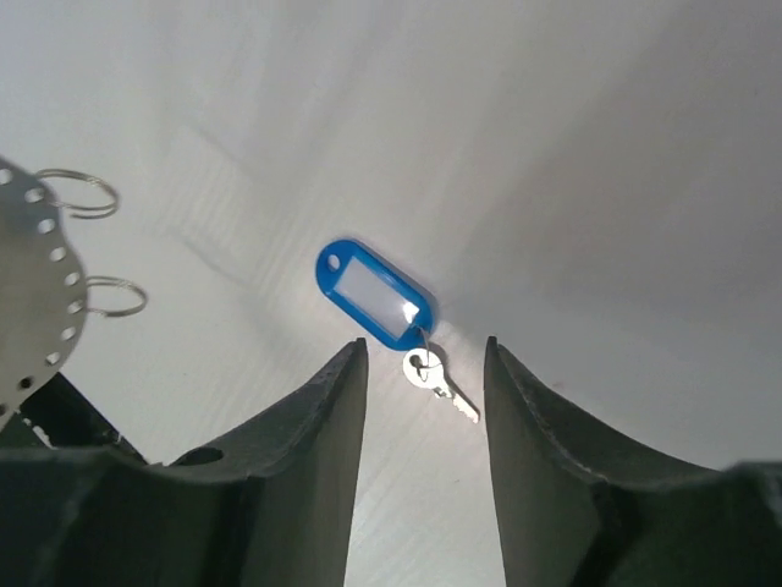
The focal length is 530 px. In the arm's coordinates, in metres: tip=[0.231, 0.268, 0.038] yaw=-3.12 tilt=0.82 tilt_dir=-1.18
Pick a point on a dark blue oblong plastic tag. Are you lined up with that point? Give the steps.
Dark blue oblong plastic tag: at (362, 284)
Where the gripper would land if lowered vertically: (457, 332)
Error right in the picture ≈ -0.035 m
Error up in the picture ≈ 0.015 m
Picture right, in the arm's axes = (cos(yaw), sin(yaw)) = (cos(-3.12), sin(-3.12)) = (-1.000, -0.022)
Picture up, in the arm's axes = (-sin(yaw), cos(yaw)) = (0.022, -1.000)
Move = error right · picture right + error up · picture up = -0.035 · (-1.000, -0.022) + 0.015 · (0.022, -1.000) = (0.035, -0.014) m
New position = tip + move = (0.231, 0.268) + (0.035, -0.014) = (0.266, 0.254) m
Length of the move = √(0.035² + (-0.014)²) = 0.038 m
Lined up (within 0.02 m)? 0.038 ≥ 0.02, so no
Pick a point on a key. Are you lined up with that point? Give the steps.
Key: at (423, 367)
Where the gripper would land if lowered vertically: (457, 332)
Error right in the picture ≈ -0.012 m
Error up in the picture ≈ -0.014 m
Picture right, in the arm's axes = (cos(yaw), sin(yaw)) = (cos(-3.12), sin(-3.12)) = (-1.000, -0.022)
Picture up, in the arm's axes = (-sin(yaw), cos(yaw)) = (0.022, -1.000)
Move = error right · picture right + error up · picture up = -0.012 · (-1.000, -0.022) + (-0.014) · (0.022, -1.000) = (0.012, 0.014) m
New position = tip + move = (0.231, 0.268) + (0.012, 0.014) = (0.243, 0.282) m
Length of the move = √(0.012² + 0.014²) = 0.018 m
Lined up (within 0.02 m)? 0.018 < 0.02, so yes
